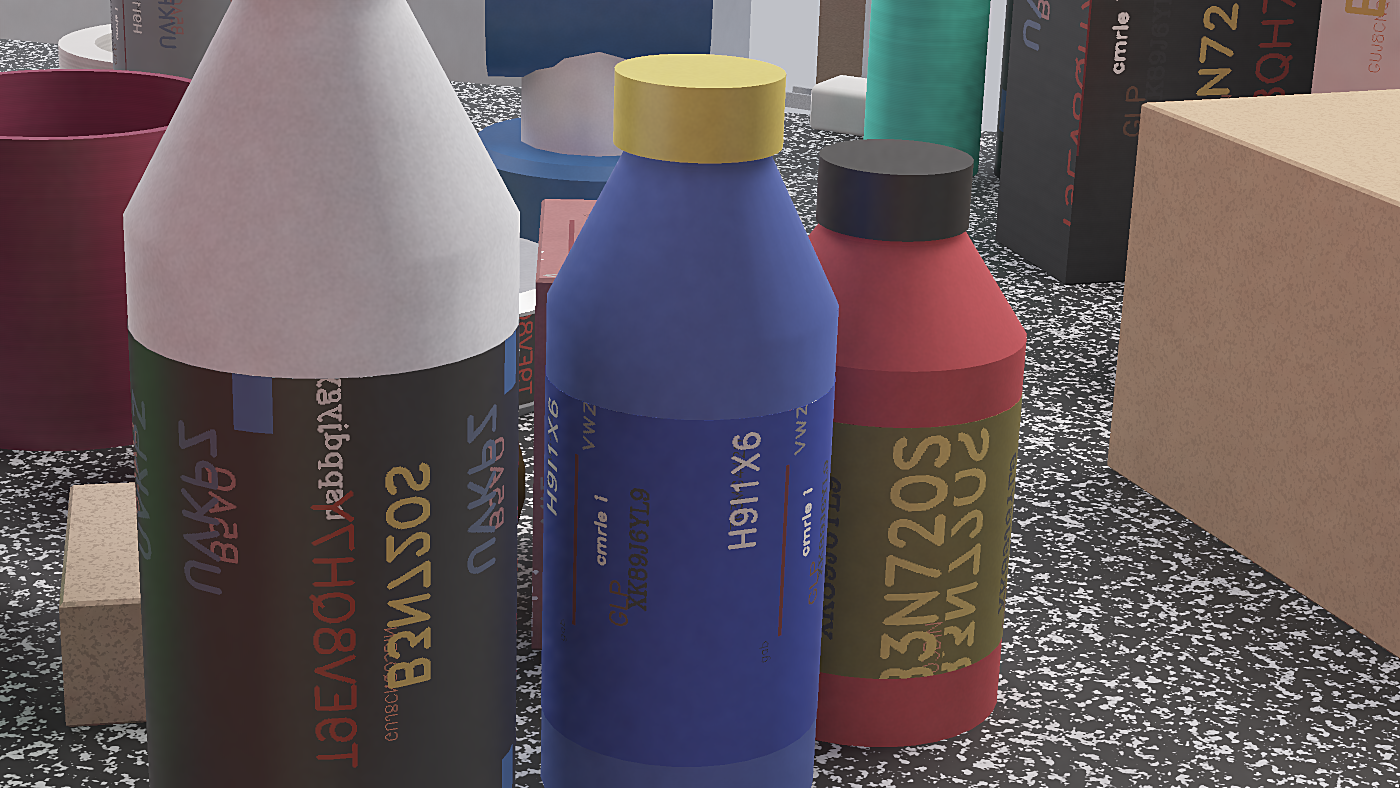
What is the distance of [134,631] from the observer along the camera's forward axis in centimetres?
46.4

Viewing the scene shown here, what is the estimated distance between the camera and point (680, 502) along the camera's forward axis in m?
0.41

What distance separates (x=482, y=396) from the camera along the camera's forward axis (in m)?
0.37

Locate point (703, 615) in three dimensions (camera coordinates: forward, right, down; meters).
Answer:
(0.420, 0.001, 0.039)

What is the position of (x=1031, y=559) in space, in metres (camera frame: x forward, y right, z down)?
(0.566, 0.079, 0.039)

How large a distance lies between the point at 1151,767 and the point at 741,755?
89 millimetres

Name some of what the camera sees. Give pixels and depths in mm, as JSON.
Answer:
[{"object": "bottle", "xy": [687, 449], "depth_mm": 410}]

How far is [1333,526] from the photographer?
0.54 m

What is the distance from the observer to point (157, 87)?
66.3 centimetres

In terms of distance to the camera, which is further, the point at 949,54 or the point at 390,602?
the point at 949,54

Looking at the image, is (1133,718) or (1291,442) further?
(1291,442)

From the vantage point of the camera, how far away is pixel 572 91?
2.572 feet

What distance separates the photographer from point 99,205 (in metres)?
0.59

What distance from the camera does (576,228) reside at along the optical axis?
519mm

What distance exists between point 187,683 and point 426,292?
3.02 inches

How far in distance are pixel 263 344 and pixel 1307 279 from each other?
273mm

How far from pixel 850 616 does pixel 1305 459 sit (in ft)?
0.46

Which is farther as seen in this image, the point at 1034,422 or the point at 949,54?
the point at 949,54
